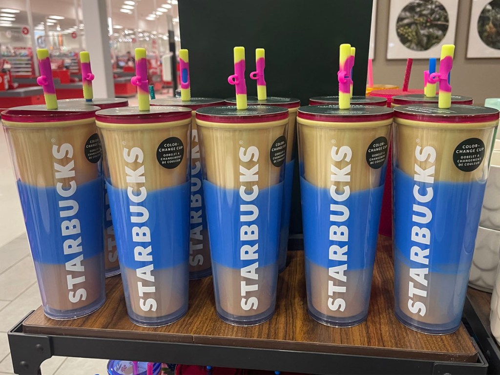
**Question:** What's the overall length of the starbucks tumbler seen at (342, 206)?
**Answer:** About 22.2 centimeters

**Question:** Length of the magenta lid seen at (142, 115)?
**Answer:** About 9.5 centimeters

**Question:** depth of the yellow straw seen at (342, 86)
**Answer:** About 67.6 centimeters

